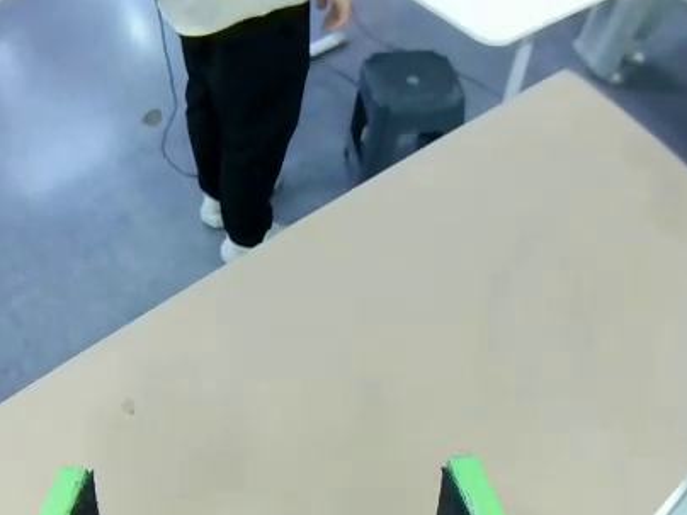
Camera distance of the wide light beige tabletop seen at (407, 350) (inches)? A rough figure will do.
About 30 inches from the camera.
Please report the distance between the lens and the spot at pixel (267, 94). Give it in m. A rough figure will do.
Depth: 1.32 meters.
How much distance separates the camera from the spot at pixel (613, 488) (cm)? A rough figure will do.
I'd estimate 66 centimeters.
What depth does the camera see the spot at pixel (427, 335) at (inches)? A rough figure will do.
The depth is 30 inches.
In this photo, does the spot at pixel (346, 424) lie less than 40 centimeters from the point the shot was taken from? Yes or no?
no
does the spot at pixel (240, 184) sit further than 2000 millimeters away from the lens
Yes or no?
no
